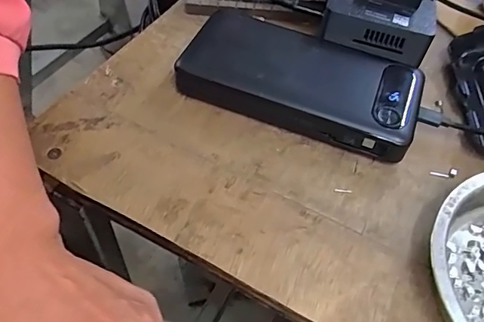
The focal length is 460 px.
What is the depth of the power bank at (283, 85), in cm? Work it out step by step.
Edge pixels: (184, 49), (416, 123)
Actual size ~ 16.0 cm
Apparent size = sqrt((416 - 184)**2 + (123 - 49)**2) = 244 px
Distance from the camera = focal length * actual size / apparent size = 460 * 16.0 / 244 = 30.2 cm
